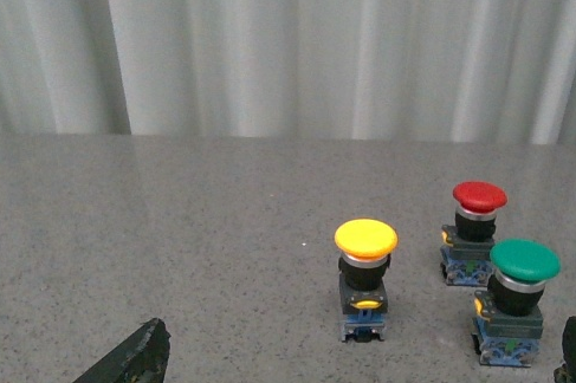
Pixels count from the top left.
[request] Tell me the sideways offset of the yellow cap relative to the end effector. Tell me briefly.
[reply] Best guess: 0.022 m right.
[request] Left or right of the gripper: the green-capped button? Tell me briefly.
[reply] Right, I think.
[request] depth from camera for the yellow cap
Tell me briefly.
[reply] 0.294 m, roughly.
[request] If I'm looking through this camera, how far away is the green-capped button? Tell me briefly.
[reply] Around 0.269 m.
